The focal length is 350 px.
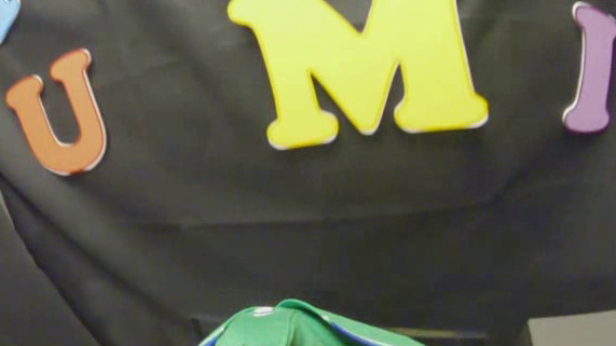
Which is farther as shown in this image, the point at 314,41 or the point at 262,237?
the point at 262,237

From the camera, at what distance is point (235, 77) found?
54.9cm

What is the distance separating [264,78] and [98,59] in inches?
13.49

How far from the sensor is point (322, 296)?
28.96 inches

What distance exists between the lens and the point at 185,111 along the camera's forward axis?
0.59m

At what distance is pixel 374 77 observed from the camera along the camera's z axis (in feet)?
1.69

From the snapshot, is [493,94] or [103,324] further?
[103,324]

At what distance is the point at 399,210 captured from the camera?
61.3 cm

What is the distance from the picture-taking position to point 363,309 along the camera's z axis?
2.415 feet

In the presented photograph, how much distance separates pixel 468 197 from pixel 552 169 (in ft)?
0.62

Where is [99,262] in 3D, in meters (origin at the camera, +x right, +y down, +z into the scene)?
(-0.558, 0.265, 0.785)

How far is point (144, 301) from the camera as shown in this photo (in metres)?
0.83

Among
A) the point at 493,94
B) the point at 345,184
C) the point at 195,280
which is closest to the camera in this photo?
the point at 493,94

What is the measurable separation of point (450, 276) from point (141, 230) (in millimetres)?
695

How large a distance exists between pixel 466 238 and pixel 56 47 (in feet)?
3.13

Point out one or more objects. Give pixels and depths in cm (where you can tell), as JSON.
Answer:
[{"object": "black cloth wall", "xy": [209, 203], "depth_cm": 66.3}, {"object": "green garment", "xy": [317, 343]}]

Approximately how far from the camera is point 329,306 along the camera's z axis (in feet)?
2.45

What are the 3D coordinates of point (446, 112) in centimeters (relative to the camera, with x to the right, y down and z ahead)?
(22.2, -11.6, 52.1)
